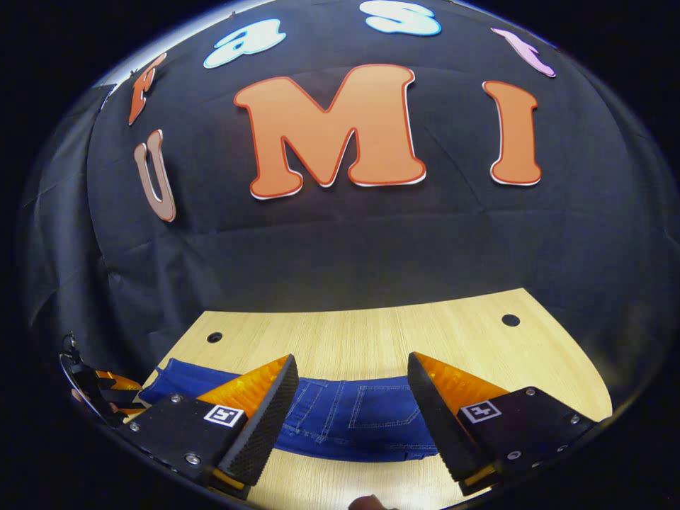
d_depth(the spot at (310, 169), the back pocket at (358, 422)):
15.5 cm.
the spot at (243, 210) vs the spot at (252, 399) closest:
The spot at (252, 399).
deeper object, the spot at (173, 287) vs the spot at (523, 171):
The spot at (173, 287).
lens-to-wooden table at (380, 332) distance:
54.4 cm.
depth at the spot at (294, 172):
43.6 cm.
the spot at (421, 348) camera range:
46.4 cm.
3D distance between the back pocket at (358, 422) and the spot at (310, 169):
53.6 cm.
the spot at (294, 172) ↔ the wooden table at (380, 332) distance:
47.4 cm.
